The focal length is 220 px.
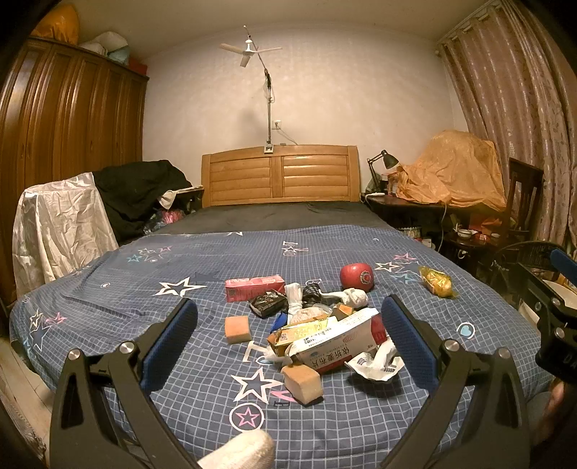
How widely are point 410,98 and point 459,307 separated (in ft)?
8.178

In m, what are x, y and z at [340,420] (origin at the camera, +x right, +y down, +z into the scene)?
(0.052, 0.190, 0.171)

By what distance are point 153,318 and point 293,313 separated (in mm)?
269

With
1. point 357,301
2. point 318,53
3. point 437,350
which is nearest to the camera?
point 437,350

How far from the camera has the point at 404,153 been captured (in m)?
2.009

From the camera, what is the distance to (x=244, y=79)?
206.6 centimetres

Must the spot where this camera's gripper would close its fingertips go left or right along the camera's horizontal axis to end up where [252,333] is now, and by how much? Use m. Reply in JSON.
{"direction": "left", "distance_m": 0.062}

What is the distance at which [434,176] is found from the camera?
1.349m

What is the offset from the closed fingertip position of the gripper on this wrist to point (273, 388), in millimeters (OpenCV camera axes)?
(-21, 143, 91)

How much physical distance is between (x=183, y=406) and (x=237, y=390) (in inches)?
2.86

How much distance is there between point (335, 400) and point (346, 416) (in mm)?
25

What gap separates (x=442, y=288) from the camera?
361mm

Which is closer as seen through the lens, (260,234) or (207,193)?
(260,234)

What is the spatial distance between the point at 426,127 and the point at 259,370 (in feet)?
8.655

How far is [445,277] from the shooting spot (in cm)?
37.4

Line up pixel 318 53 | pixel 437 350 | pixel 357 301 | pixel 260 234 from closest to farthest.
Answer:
pixel 437 350 → pixel 357 301 → pixel 260 234 → pixel 318 53

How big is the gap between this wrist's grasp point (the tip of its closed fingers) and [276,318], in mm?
264

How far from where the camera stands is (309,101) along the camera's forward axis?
2.040 meters

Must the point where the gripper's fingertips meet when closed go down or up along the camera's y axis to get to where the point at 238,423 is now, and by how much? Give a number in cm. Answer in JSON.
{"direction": "down", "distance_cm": 16.0}

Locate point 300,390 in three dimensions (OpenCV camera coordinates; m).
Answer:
(0.010, 0.159, 0.194)

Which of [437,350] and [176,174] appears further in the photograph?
[176,174]

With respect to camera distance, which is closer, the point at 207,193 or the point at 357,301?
the point at 357,301

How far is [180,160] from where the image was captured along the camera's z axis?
2401 millimetres

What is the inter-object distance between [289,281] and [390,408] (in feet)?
1.232

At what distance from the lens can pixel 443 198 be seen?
1189mm

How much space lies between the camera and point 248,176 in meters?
2.256

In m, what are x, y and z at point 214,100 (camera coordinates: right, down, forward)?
(-0.922, -1.670, 2.168)
